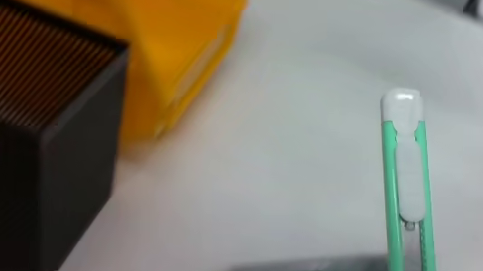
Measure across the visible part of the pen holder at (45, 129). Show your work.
True size ≈ 12.2 cm
Opposite edges: (63, 21), (63, 262)
Apparent size = 262 − 21 = 241 px
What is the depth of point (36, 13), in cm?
25.7
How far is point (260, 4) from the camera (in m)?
0.526
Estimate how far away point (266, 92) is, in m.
0.432
